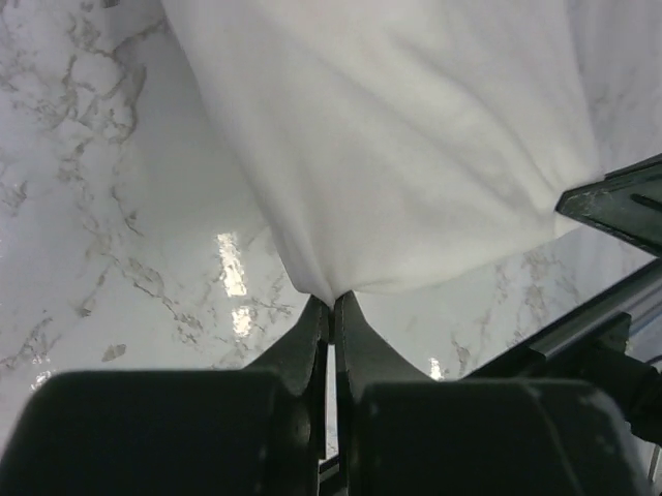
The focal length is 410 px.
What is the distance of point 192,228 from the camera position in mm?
193

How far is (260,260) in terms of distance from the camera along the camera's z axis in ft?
0.713

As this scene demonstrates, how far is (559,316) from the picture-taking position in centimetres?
42.1

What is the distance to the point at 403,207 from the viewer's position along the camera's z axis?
0.183 m

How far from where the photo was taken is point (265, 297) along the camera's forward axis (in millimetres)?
225

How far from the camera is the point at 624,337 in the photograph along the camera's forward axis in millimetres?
505

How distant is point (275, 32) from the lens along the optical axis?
166mm

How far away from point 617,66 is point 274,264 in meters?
0.361

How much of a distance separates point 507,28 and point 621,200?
117 millimetres

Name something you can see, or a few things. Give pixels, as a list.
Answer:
- cloth [414,155]

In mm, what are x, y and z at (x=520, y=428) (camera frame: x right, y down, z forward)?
(14, 14, 31)

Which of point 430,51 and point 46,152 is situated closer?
point 46,152

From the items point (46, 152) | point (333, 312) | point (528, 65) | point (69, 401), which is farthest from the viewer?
point (528, 65)

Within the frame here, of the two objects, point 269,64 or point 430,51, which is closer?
point 269,64

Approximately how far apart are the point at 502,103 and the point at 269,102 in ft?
0.430

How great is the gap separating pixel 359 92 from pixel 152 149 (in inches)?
3.75

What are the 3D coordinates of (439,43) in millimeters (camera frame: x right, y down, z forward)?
(52, -105, 205)

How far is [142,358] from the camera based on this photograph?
196 millimetres
